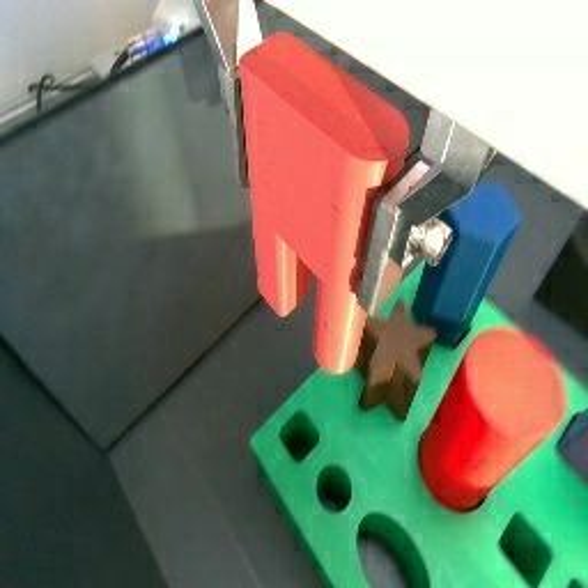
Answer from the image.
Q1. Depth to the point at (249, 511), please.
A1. 0.305m

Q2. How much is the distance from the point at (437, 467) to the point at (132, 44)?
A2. 0.645m

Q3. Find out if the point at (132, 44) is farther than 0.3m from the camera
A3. yes

